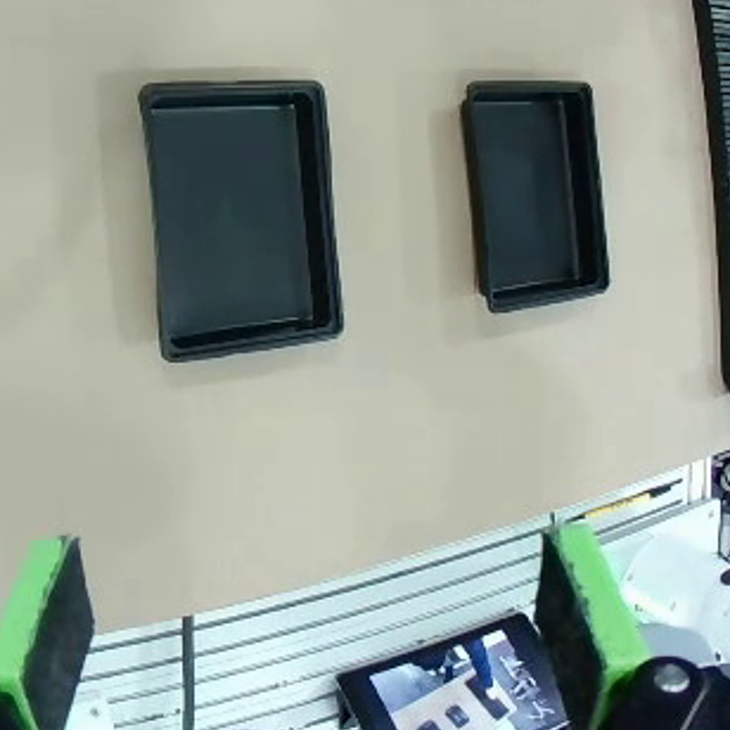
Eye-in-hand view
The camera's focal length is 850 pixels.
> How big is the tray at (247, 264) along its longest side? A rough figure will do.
19 cm or so.
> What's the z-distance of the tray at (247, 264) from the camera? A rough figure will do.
63 cm, roughly.
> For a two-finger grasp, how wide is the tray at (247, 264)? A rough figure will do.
Just about 13 cm.
